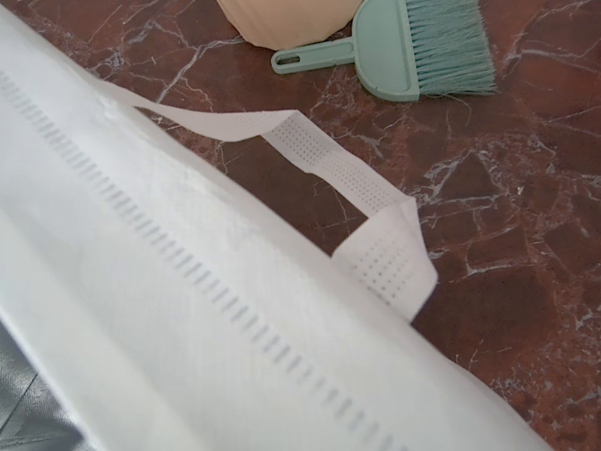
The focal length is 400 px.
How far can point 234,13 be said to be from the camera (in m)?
0.378

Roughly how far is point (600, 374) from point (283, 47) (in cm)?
36.2

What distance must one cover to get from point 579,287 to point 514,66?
0.609 ft

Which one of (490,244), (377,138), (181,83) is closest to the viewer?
(490,244)

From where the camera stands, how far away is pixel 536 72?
1.193ft

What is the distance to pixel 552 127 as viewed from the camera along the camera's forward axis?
34.5cm

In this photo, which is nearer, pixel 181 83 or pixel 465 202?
pixel 465 202

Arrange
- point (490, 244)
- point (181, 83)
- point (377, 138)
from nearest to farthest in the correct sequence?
point (490, 244) < point (377, 138) < point (181, 83)

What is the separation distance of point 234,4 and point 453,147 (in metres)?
0.224

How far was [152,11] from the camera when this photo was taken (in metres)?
0.464

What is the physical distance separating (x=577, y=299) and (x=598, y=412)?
2.81 inches

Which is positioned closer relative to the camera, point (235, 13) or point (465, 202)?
point (465, 202)

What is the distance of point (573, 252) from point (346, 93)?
22.3cm

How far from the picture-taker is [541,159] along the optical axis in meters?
0.337

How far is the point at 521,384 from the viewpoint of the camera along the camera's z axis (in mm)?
286

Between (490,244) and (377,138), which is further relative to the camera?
(377,138)

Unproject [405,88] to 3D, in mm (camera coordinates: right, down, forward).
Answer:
(93, -113, 371)

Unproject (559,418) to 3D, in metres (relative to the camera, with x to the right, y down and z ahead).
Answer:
(0.174, 0.122, 0.276)

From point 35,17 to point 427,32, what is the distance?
0.460 metres

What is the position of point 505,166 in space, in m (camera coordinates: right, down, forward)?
(0.167, -0.045, 0.340)

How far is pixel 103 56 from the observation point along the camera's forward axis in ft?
1.488

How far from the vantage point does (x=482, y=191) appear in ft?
1.101

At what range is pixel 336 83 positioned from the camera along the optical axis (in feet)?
1.285
